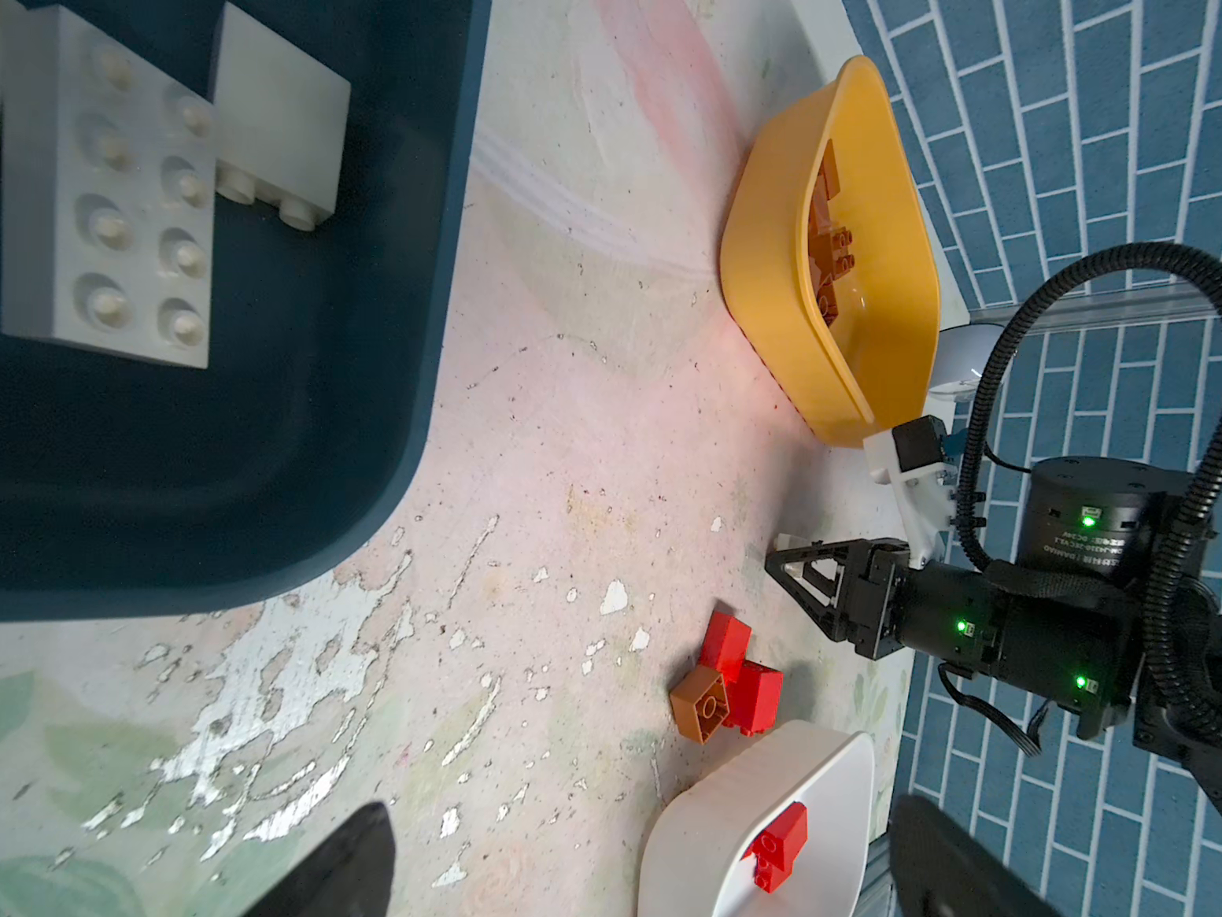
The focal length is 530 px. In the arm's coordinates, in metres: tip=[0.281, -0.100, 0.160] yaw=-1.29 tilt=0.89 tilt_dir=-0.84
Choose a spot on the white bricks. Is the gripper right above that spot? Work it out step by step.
White bricks: pixel (109, 189)
Spot straight below the gripper: (342, 615)
Error right in the image: about -0.051 m
Error up in the image: about 0.116 m
Image right, in the arm's axes = (cos(yaw), sin(yaw)) = (cos(-1.29), sin(-1.29)) = (0.277, -0.961)
Image up, in the arm's axes = (-sin(yaw), cos(yaw)) = (0.961, 0.277)
Move = error right * image right + error up * image up = -0.051 * (0.277, -0.961) + 0.116 * (0.961, 0.277) = (0.097, 0.081) m
Target = tip + move = (0.281, -0.100) + (0.097, 0.081) = (0.378, -0.019) m
Length of the move = sqrt(0.097^2 + 0.081^2) = 0.126 m
Lined up (within 0.02 m)? 0.126 >= 0.02, so no
